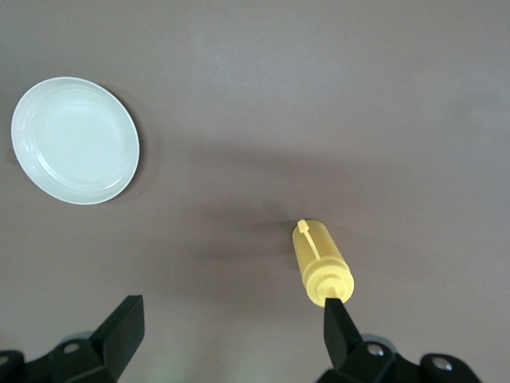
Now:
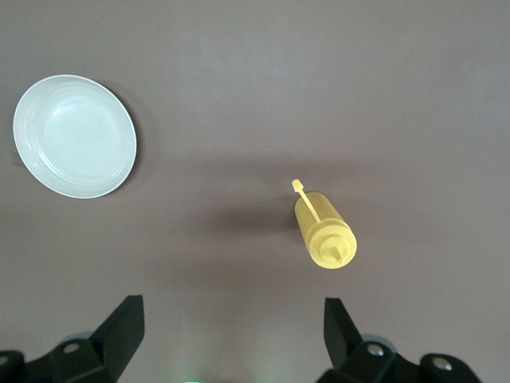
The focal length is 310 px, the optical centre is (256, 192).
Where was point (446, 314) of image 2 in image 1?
[431, 348]
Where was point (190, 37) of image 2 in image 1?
[204, 52]
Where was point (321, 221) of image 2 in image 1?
[321, 258]
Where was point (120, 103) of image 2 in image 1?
[126, 110]
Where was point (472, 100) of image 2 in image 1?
[480, 145]
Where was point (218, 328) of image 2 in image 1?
[204, 343]
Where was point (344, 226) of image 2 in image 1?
[343, 266]
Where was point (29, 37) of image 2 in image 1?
[36, 34]
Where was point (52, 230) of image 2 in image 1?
[43, 232]
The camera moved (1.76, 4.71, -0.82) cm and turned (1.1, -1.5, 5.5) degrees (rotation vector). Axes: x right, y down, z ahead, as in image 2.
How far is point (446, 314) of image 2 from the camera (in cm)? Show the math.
Same point in image 1: (431, 348)
Lens distortion: small
With the camera's turn undone = (431, 348) rotated by (-1.1, 1.5, -5.5) degrees = (459, 340)
Shift in y = 340 - 314 = 26 px
Pixels from centre = 340 - 192 = 148 px
Depth = (focal length * move down - pixels from centre * move ahead) / shift = (310 * 4.71 - 148 * (-0.82)) / 26 = (1460.1 - (-121.36)) / 26 = 1581.46 / 26 = 60.8 cm
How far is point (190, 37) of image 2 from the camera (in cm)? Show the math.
Same point in image 1: (204, 52)
Lens distortion: small
With the camera's turn undone = (204, 52) rotated by (-1.1, 1.5, -5.5) degrees = (200, 65)
Shift in y = 65 - 37 = 28 px
Pixels from centre = 65 - 192 = -127 px
Depth = (focal length * move down - pixels from centre * move ahead) / shift = (310 * 4.71 - (-127) * (-0.82)) / 28 = (1460.1 - 104.14) / 28 = 1355.96 / 28 = 48.4 cm
